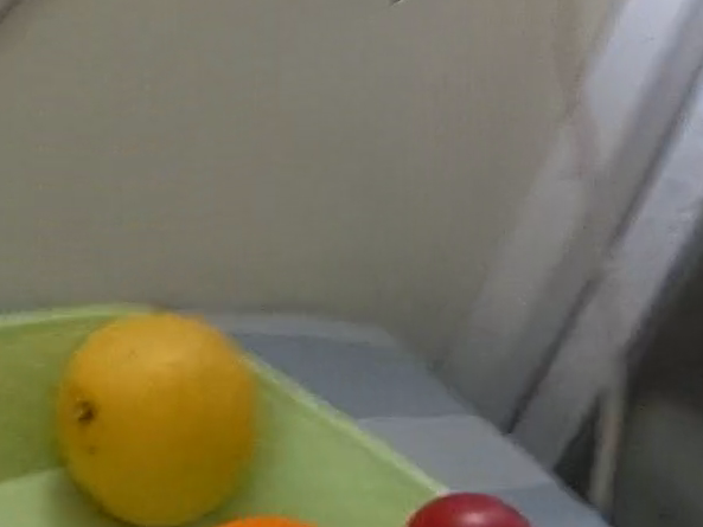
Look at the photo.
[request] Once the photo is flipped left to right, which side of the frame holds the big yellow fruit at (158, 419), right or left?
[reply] Right
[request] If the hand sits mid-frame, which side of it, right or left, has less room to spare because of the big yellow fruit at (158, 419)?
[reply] Left
